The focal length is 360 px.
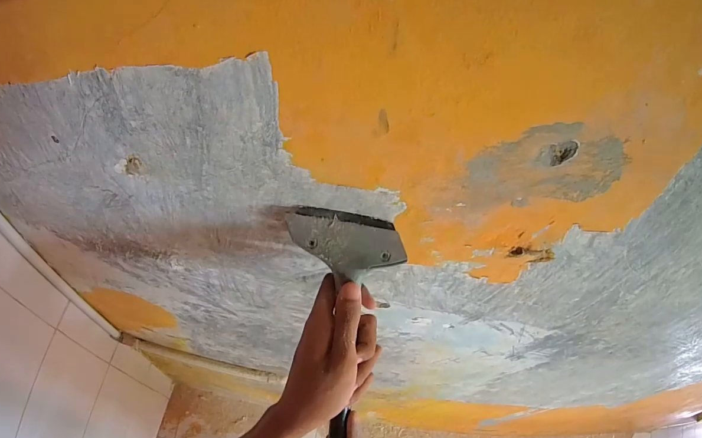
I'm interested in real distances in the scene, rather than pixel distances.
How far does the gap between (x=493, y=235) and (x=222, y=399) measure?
147.8cm

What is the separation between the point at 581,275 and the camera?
1.080ft

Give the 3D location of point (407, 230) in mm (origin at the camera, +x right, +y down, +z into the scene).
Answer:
(49, 9, 313)

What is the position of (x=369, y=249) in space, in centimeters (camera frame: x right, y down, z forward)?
(1.6, 2.5, 30.0)

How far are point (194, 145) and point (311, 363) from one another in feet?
0.646

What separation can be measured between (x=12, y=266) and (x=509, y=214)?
723 millimetres

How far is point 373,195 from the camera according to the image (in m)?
0.286

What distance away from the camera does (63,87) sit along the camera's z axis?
0.687ft

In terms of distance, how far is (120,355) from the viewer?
0.875 m

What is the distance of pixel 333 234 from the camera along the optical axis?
0.988 feet

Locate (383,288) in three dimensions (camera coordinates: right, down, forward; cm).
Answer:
(3.7, 7.8, 40.7)

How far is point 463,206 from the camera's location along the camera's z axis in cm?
28.0

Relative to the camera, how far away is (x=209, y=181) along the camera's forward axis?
29.7 cm

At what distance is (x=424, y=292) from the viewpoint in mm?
403

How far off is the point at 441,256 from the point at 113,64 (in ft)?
1.050

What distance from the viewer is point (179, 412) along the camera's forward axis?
1.300m
